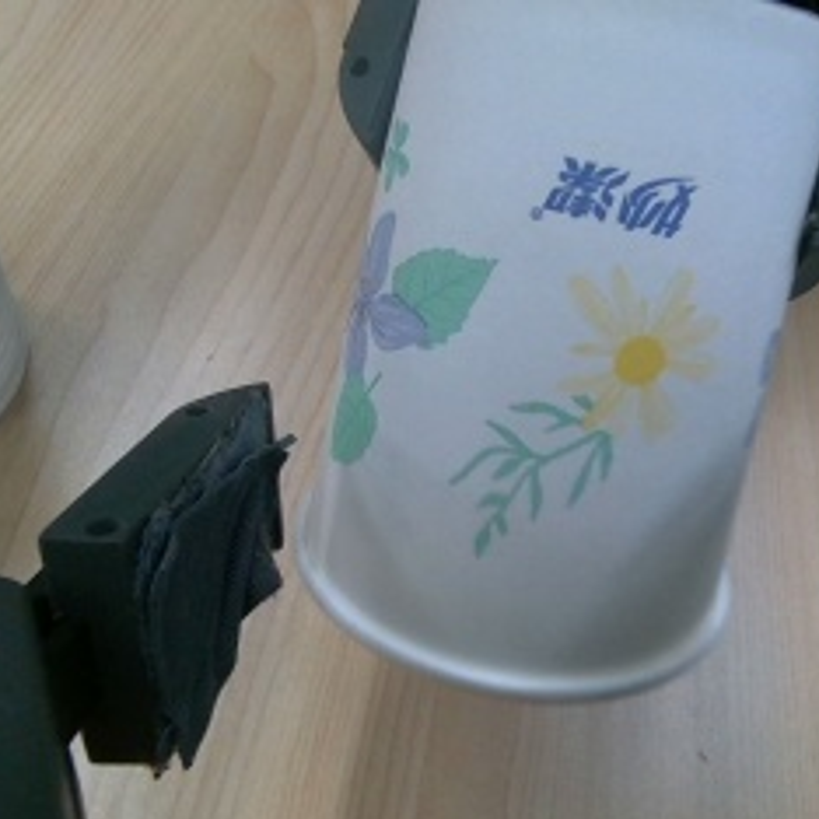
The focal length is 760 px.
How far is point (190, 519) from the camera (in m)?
0.07
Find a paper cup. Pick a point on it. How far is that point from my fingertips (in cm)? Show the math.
Where the fingertips would meet: pixel (551, 470), depth ≈ 11.4 cm
Paper cup: pixel (603, 155), depth ≈ 8.4 cm
Ahead = object depth − fingertip depth = 8.4 − 11.4 = -3.0 cm
Right of the fingertips ≈ 0.3 cm
Down from the fingertips ≈ -3.7 cm
Distance = √(ahead² + right² + down²) = √((-3.0)² + 0.3² + (-3.7)²) = 4.8 cm
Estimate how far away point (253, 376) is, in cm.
22.7
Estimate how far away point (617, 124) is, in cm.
8.3
